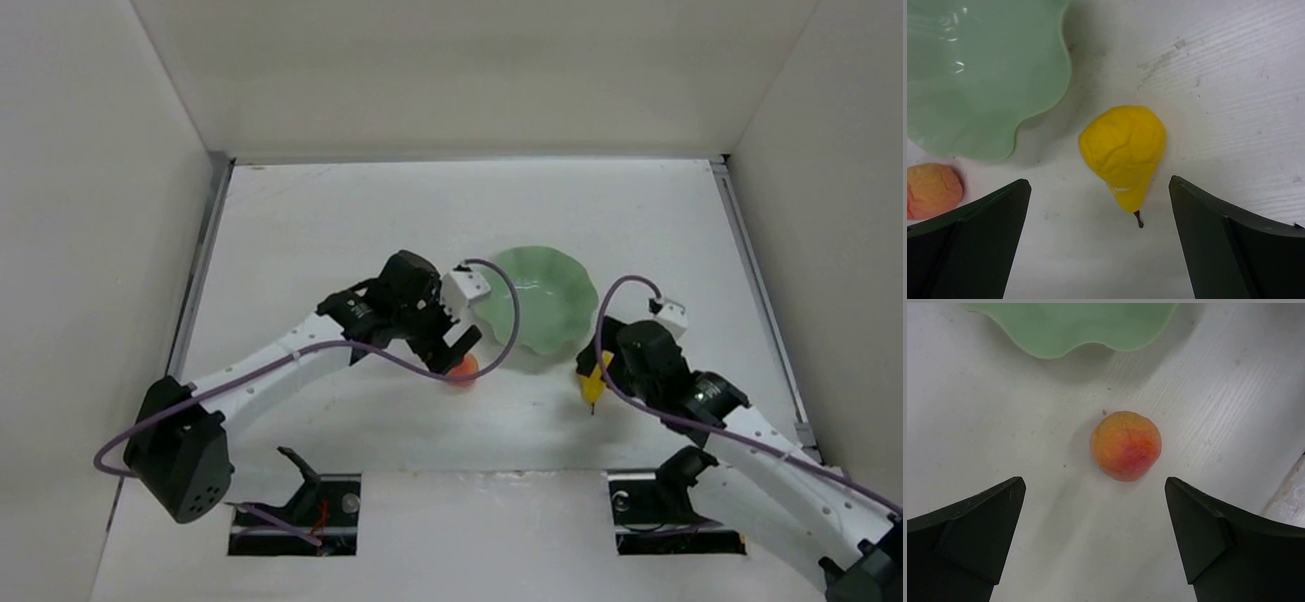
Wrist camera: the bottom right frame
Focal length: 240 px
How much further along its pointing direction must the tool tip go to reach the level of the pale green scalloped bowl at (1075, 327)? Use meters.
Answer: 0.129 meters
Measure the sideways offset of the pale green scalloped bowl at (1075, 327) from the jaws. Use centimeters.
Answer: 1.7 centimeters left
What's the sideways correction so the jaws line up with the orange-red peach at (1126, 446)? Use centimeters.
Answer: 2.4 centimeters right
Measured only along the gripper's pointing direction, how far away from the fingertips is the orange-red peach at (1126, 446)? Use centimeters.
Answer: 4.6 centimeters
